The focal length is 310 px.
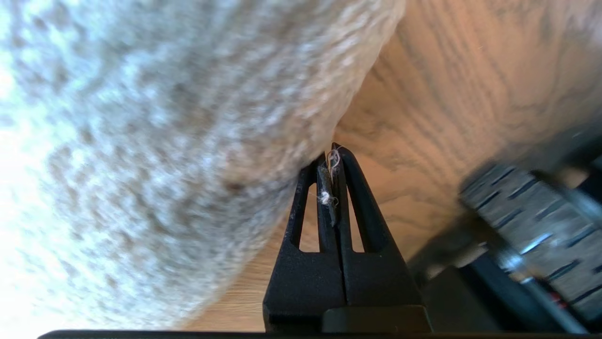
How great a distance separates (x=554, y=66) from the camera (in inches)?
8.65

